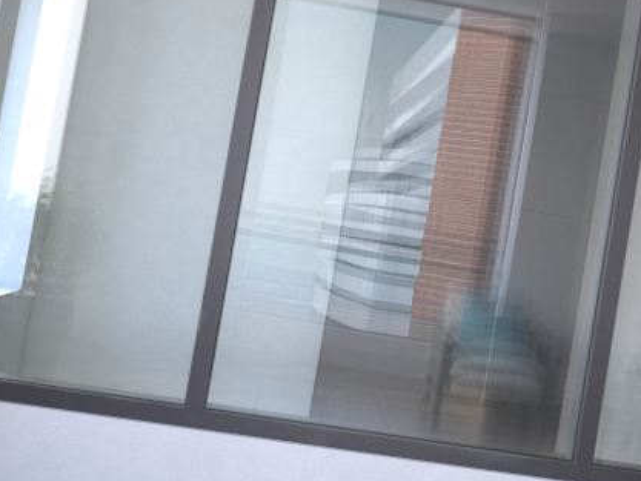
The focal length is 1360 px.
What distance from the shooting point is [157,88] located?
4.30 meters

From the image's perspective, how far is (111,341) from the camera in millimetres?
4310

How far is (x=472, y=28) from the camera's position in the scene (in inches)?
170

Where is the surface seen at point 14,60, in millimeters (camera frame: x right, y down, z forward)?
(-928, -553, 4292)

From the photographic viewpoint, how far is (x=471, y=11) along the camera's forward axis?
431 cm

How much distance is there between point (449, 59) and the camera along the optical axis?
14.2 feet

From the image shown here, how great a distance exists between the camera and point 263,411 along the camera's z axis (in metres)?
4.32

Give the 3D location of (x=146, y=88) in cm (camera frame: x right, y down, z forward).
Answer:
(-53, -47, 430)

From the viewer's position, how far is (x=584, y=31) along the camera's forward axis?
4.31 meters

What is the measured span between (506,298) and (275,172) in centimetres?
83

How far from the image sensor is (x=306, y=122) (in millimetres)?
4308

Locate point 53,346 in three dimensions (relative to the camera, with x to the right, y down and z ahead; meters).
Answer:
(-0.81, 0.32, 4.31)

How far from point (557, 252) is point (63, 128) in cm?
159

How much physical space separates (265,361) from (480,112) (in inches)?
40.8

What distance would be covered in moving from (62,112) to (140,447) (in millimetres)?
1050

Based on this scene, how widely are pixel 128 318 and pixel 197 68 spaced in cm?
80

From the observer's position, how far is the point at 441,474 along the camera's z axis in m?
4.27

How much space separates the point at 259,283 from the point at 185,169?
0.42 m
